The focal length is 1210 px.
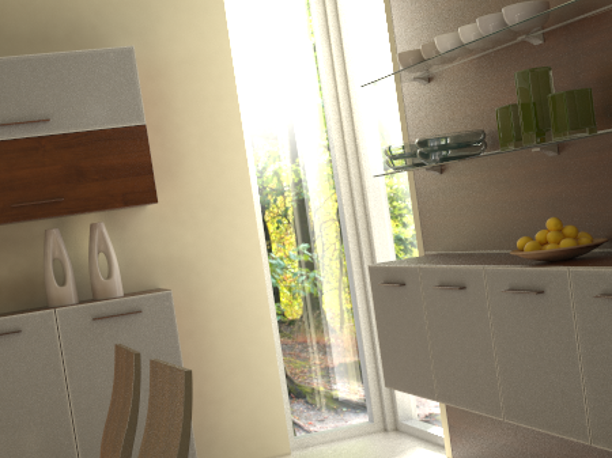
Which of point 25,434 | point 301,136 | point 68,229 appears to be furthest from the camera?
point 301,136

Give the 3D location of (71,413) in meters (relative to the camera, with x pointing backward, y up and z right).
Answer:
(-5.96, -0.91, -1.15)

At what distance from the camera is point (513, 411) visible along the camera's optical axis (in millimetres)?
4220

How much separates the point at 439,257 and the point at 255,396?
1.78 meters

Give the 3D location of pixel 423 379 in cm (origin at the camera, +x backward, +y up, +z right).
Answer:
(-501, -63, 49)

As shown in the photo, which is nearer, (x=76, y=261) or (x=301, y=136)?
(x=76, y=261)

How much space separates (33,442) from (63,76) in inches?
69.9

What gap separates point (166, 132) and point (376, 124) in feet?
3.66

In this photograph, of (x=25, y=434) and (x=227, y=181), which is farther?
(x=227, y=181)

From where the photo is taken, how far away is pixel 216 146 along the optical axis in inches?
257

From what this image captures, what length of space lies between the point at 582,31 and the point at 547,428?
1.35 m

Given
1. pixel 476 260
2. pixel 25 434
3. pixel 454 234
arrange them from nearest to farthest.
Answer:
1. pixel 476 260
2. pixel 454 234
3. pixel 25 434

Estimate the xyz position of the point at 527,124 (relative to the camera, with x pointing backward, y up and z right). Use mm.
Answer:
(-4114, 359, 758)

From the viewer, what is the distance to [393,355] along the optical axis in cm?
531

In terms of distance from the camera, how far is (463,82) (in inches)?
199

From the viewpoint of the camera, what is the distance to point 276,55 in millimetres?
6770

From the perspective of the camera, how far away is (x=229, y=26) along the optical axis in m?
6.67

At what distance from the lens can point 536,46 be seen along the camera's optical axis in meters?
4.41

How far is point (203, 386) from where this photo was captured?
6.48m

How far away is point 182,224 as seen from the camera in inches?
255

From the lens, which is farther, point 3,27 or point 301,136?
point 301,136

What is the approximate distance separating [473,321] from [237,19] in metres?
2.89

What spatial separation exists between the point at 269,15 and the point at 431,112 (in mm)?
1693
